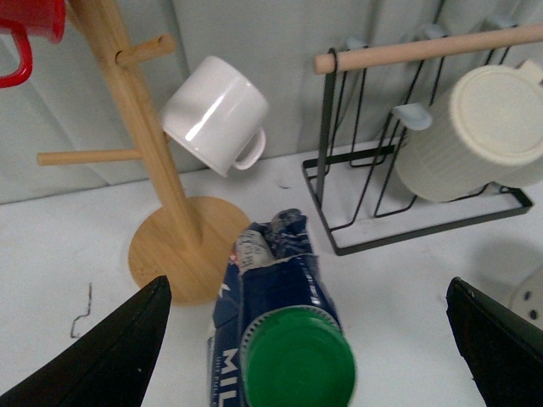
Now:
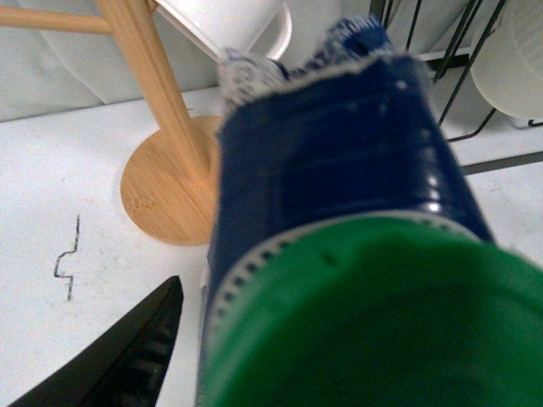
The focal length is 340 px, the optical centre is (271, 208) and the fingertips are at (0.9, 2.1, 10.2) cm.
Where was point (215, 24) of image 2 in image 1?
[211, 149]
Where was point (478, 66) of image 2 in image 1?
[399, 163]
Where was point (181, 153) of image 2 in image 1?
[181, 231]
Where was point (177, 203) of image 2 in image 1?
[176, 270]
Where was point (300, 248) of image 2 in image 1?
[269, 319]
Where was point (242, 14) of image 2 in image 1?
[229, 141]
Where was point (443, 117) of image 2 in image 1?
[382, 194]
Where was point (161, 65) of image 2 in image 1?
[172, 174]
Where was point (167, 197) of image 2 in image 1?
[168, 266]
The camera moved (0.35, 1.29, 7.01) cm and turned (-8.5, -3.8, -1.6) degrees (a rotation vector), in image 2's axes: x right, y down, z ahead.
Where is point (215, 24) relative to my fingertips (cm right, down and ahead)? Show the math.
Match in image 1: (211, 149)
Lens distortion: small
With the camera's turn undone = (211, 149) rotated by (8.5, 3.8, 1.6) degrees = (235, 95)
Disparity in y = 95 - 24 = 71 px
Pixels from centre = 95 - 208 = -113 px
Depth = (focal length · move down - pixels from centre · move ahead) / disparity = (340 · 1.29 - (-113) · 7.01) / 71 = (438.6 - (-792.13)) / 71 = 1230.73 / 71 = 17.3 cm
Right of the camera = (x - centre x) · depth / focal length = (215 - 271) · 17.3 / 340 = -2.8 cm
Down from the camera = (y - centre y) · depth / focal length = (24 - 208) · 17.3 / 340 = -9.4 cm
Offset = (right, down, depth) - fingertips = (-2.8, -9.4, 17.3) - (0.9, 2.1, 10.2) = (-3.7, -11.5, 7.1) cm
If I closed now, would that point be between the fingertips? no
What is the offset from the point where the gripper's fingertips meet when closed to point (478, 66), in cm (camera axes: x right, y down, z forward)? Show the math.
Match in image 1: (399, 163)
Lens distortion: small
With the camera's turn undone = (399, 163) rotated by (8.5, 3.8, 1.6) degrees = (432, 112)
Disparity in x = 432 - 478 = -46 px
Pixels from centre = 432 - 271 = 161 px
Depth = (focal length · move right - pixels from centre · move ahead) / disparity = (340 · 0.35 - 161 · 7.01) / (-46) = (119 - 1128.61) / (-46) = -1009.61 / (-46) = 21.9 cm
Right of the camera ≈ 13.4 cm
Down from the camera ≈ -9.3 cm
Offset = (right, down, depth) - fingertips = (13.4, -9.3, 21.9) - (0.9, 2.1, 10.2) = (12.5, -11.4, 11.7) cm
If I closed now, would that point be between the fingertips? no
